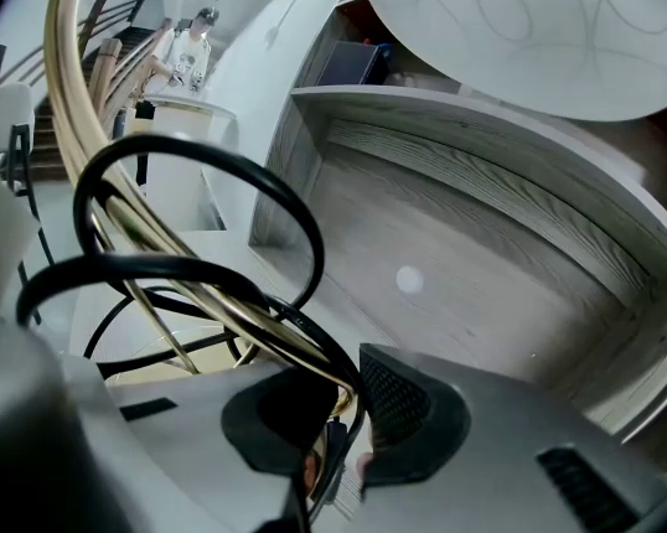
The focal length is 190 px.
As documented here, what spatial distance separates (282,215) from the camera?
16.71 inches

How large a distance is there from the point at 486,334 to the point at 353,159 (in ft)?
1.288

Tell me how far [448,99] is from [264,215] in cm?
38.1

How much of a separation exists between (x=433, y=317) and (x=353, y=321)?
14.4 cm

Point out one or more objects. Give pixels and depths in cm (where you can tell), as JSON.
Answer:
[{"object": "shade", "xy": [530, 1]}, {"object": "table", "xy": [443, 249], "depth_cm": 26.2}, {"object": "black cable", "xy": [201, 153]}, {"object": "person", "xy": [189, 51]}]

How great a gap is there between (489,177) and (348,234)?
10.57 inches

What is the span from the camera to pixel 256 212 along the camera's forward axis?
15.00 inches

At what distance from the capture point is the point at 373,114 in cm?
22.9

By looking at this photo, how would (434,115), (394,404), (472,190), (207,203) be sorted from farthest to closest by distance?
(207,203)
(472,190)
(434,115)
(394,404)

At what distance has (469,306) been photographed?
0.241 m

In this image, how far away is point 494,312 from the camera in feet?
0.702

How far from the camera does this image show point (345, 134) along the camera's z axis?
1.081 feet

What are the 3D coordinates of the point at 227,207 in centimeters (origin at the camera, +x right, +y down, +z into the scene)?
(-66.1, -35.5, 105.9)

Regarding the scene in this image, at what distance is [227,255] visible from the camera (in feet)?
1.179

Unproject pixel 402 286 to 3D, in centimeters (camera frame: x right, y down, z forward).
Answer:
(12.1, 3.7, 31.8)

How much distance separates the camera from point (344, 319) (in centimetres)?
34.7

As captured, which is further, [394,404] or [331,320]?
[331,320]

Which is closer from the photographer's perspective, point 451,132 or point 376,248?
point 451,132
